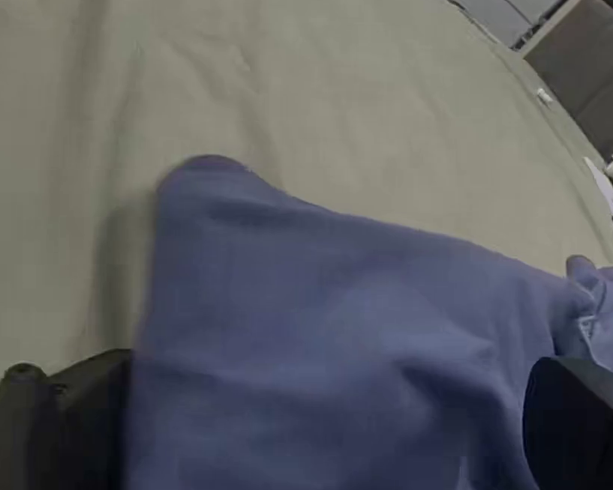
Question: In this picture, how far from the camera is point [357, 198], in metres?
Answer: around 0.211 metres

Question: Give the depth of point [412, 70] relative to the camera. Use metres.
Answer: around 0.385 metres

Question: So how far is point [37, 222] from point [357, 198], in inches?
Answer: around 5.7 inches

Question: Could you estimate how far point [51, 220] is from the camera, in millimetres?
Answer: around 116 millimetres

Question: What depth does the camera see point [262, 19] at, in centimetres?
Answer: around 26.3 centimetres

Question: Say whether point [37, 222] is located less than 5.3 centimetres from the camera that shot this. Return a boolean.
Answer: false

